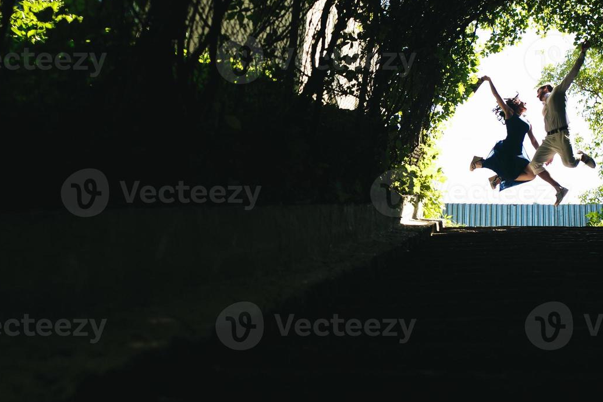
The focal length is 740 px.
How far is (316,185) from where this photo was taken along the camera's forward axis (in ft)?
19.8

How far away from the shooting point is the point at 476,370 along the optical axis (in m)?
2.88

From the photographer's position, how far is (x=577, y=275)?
5.33 metres

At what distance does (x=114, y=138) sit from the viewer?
344 centimetres

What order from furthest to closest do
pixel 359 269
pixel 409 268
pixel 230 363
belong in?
pixel 409 268, pixel 359 269, pixel 230 363

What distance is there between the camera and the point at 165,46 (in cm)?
354

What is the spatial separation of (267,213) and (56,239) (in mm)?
2044

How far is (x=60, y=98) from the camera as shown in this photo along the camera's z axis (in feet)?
11.1

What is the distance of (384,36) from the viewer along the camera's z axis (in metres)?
7.28

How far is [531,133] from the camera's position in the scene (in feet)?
49.9

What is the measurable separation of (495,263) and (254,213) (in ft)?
8.37

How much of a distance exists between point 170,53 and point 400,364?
72.0 inches

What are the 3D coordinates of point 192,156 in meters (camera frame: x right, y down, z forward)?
(-0.60, -0.25, 4.02)

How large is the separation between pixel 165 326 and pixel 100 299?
0.39 m

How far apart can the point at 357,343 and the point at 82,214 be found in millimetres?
1367

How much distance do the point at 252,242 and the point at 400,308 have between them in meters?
1.03

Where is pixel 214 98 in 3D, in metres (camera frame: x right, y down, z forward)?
(-0.52, -0.61, 4.41)

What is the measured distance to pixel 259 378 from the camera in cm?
275

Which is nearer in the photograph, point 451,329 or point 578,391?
point 578,391

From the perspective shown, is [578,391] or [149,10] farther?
[149,10]

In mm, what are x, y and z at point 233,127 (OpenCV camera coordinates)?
(-376, -406, 4040)

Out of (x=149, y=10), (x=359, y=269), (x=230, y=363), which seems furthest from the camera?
(x=359, y=269)
